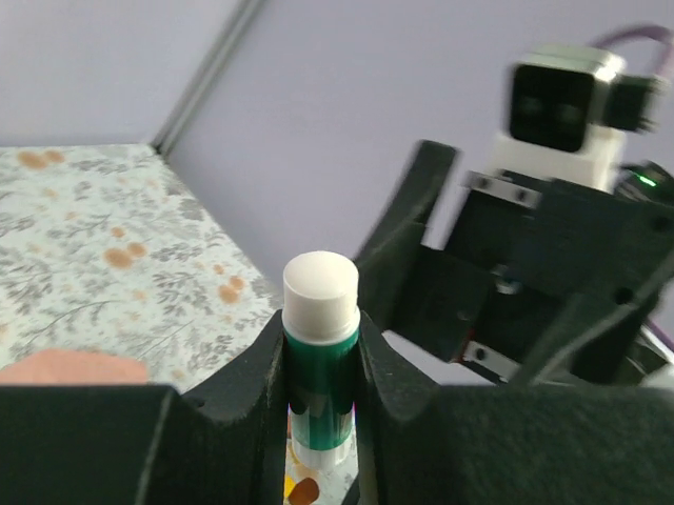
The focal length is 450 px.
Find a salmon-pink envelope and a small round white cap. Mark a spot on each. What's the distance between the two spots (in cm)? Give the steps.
Salmon-pink envelope: at (58, 367), depth ≈ 49.4 cm
Small round white cap: at (321, 315), depth ≈ 10.4 cm
Difference in the image plane ≈ 31.8 cm
Depth difference = 49.4 - 10.4 = 39.0 cm
Distance = √(difference in the image plane² + depth difference²) = √(31.8² + 39.0²) = 50.3 cm
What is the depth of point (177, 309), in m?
0.666
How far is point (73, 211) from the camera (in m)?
0.659
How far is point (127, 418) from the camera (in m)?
0.036
